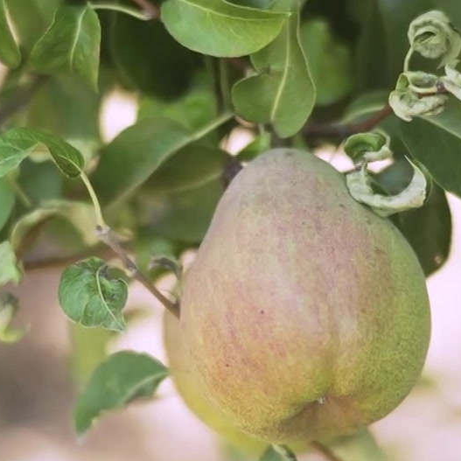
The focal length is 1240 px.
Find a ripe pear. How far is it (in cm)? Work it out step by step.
Location: (303, 305)
Endpoints: (274, 150), (327, 440)
Size in pixels = √((327 − 274)² + (440 − 150)²) = 295 px
Actual size ≈ 8.2 cm
Depth = focal length × actual size / size in pixels = 1240 × 8.2 / 295 = 34.5 cm
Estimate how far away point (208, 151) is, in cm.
39.6
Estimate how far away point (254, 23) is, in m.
0.344
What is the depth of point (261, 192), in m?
0.356
